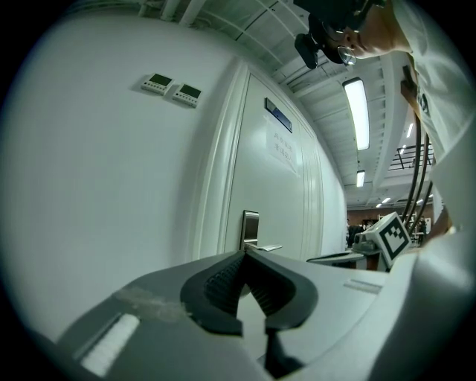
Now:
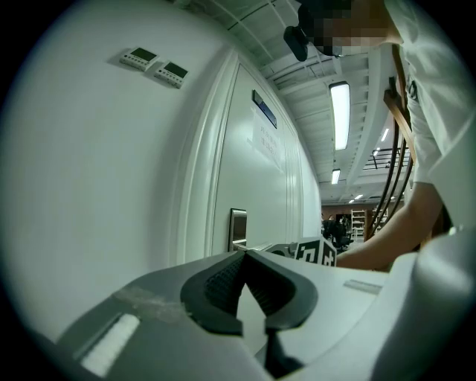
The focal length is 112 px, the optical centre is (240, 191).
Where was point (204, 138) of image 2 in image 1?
[218, 149]
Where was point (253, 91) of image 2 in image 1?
[266, 98]
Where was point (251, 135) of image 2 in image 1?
[264, 142]
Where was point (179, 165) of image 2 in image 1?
[198, 174]
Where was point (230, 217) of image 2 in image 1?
[243, 219]
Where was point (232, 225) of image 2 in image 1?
[244, 226]
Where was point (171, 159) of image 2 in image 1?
[191, 169]
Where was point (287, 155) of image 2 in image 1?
[304, 158]
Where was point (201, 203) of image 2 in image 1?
[216, 205]
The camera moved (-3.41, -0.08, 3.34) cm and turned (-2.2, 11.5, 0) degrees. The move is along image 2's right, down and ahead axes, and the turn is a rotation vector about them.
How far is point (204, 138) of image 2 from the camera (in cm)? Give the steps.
Same point in image 1: (218, 149)
Lens distortion: too large to triangulate
Estimated depth ≈ 26.0 cm
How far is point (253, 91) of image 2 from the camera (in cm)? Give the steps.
Same point in image 1: (266, 98)
Lens distortion: too large to triangulate
Estimated depth ≈ 52.3 cm
